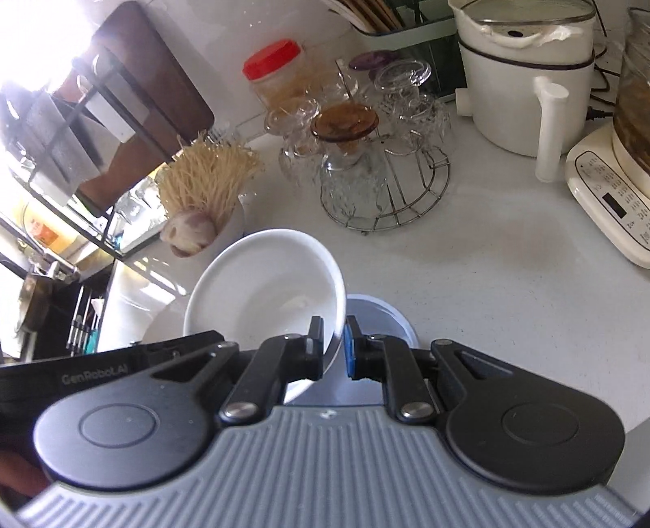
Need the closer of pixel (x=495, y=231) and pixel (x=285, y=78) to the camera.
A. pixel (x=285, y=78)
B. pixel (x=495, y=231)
B.
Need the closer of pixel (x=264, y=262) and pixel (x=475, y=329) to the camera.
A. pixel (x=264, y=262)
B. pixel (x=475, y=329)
A.
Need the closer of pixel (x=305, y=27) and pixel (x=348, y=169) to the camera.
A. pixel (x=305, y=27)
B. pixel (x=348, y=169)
B.
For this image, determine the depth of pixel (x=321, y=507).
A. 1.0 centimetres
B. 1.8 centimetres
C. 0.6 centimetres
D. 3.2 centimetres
D.
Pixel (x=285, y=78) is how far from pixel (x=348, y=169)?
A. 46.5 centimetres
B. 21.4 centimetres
B.
